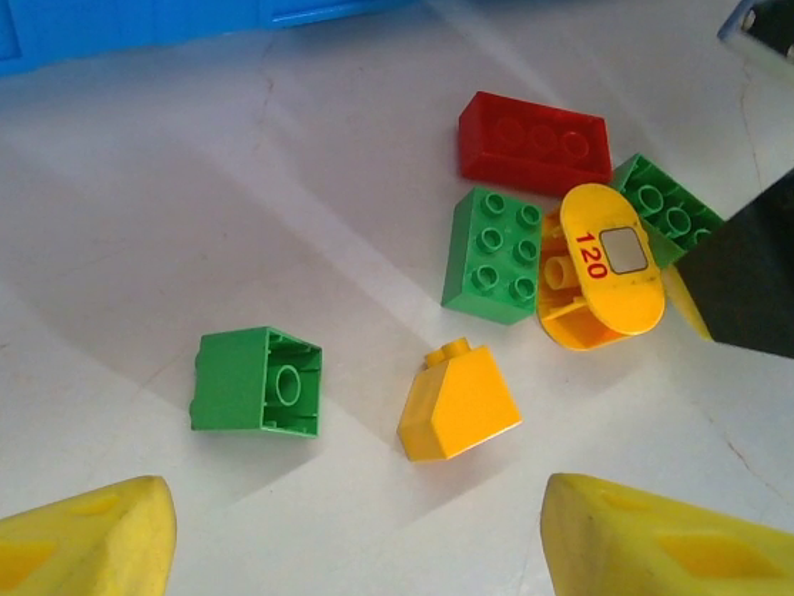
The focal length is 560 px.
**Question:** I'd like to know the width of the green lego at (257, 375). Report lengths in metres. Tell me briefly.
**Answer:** Measured across, the green lego at (257, 375) comes to 0.041 metres.

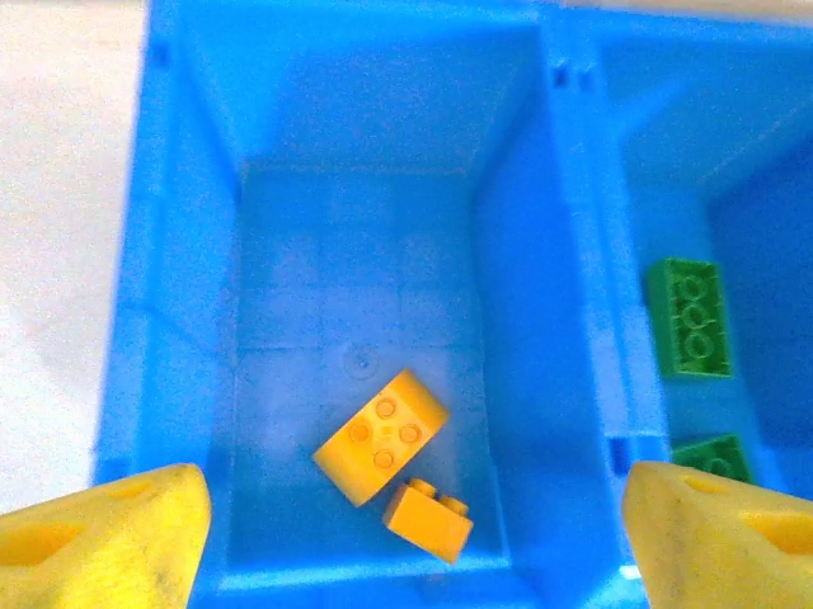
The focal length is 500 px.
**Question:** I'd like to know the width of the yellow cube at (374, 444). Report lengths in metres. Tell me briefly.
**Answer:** Measured across, the yellow cube at (374, 444) comes to 0.031 metres.

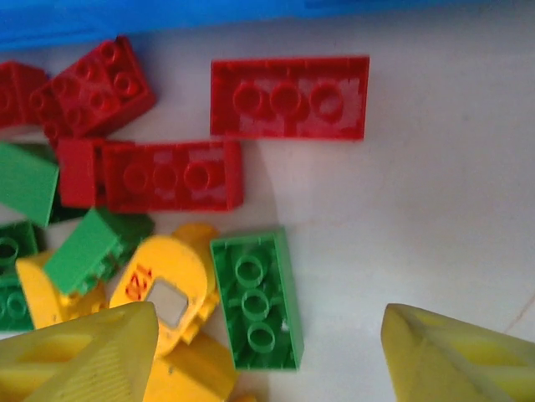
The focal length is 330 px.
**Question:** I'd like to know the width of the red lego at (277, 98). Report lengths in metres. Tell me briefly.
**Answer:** Measured across, the red lego at (277, 98) comes to 0.031 metres.

